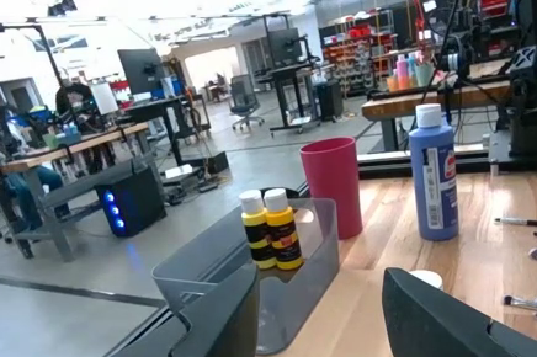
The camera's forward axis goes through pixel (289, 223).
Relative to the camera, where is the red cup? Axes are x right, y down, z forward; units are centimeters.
5.0, -8.6, 50.8
